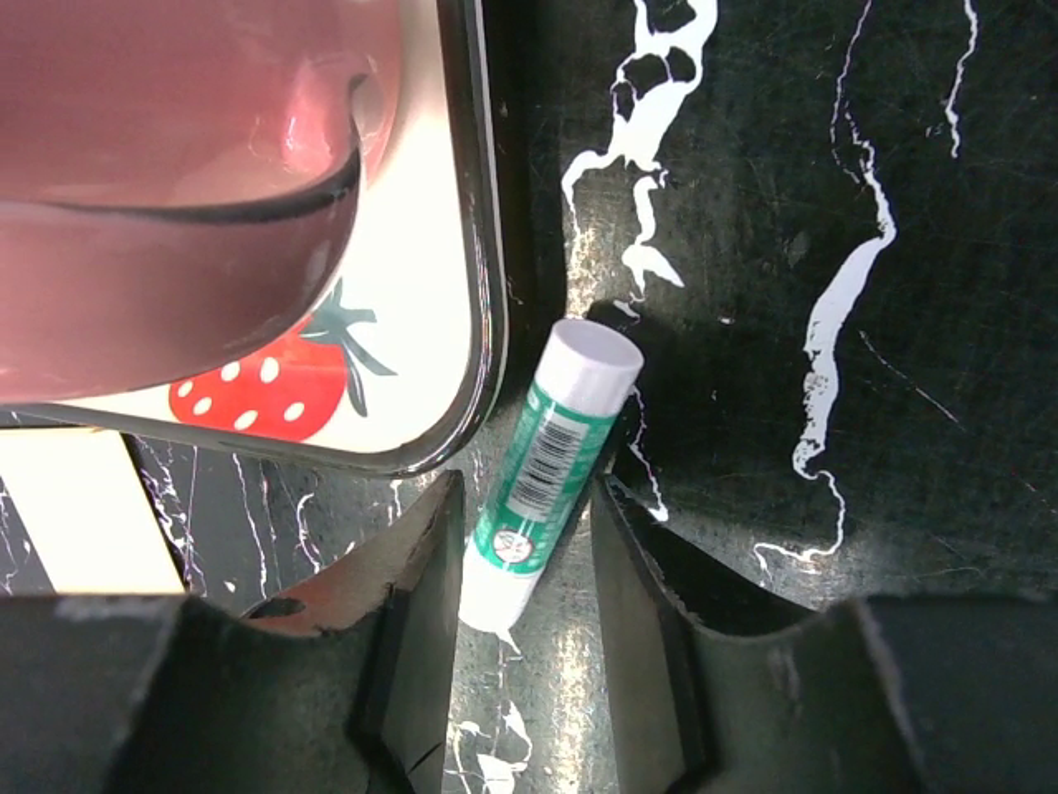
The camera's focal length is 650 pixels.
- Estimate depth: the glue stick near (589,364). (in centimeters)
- 12.4 cm
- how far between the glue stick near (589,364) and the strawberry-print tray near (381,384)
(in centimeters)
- 6.6 cm
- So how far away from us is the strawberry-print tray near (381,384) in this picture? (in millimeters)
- 168 mm
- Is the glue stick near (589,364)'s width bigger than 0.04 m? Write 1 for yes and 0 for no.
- 0
